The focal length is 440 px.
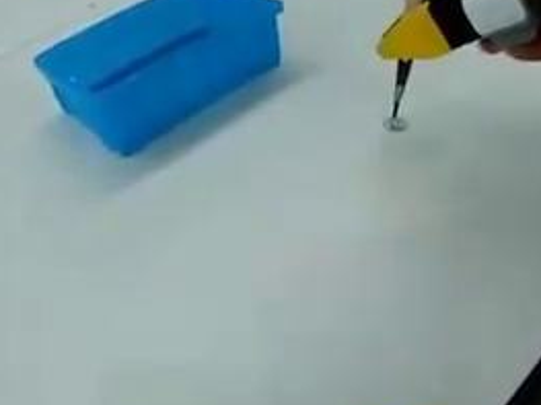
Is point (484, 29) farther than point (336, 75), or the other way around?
point (336, 75)

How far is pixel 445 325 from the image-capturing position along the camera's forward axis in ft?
0.604

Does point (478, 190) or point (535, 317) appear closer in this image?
point (535, 317)

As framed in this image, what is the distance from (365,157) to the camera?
0.260 m

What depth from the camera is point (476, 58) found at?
33.5 cm

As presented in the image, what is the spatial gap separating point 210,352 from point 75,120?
225mm

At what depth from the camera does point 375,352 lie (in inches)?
7.03

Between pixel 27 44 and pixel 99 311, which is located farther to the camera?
pixel 27 44

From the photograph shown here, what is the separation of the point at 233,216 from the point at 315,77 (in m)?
0.148

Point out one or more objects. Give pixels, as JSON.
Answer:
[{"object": "container", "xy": [163, 58]}]

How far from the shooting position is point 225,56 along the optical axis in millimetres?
293

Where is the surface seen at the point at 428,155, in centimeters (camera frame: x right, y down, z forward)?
(10.0, -2.9, 25.8)

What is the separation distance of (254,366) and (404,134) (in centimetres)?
17.5

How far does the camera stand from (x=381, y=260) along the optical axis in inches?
8.30

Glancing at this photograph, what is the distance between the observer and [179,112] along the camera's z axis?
0.288m

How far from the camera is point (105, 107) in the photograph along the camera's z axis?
0.794 feet

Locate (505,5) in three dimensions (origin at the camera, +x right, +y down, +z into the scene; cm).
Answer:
(11.6, -9.0, 16.8)

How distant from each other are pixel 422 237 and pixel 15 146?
0.984 feet
